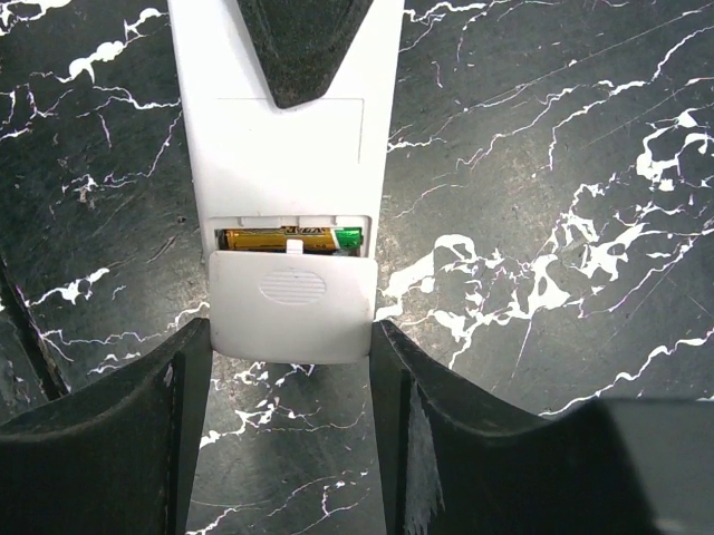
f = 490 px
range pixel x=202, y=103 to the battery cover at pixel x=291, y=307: 60 millimeters
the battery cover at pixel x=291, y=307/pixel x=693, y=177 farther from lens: Pixel x=693, y=177
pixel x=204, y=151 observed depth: 122 millimeters
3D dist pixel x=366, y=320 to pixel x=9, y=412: 206 millimeters
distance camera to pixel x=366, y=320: 143 millimeters
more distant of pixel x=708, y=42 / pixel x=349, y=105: Pixel x=708, y=42
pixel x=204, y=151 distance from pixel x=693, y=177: 254 millimeters
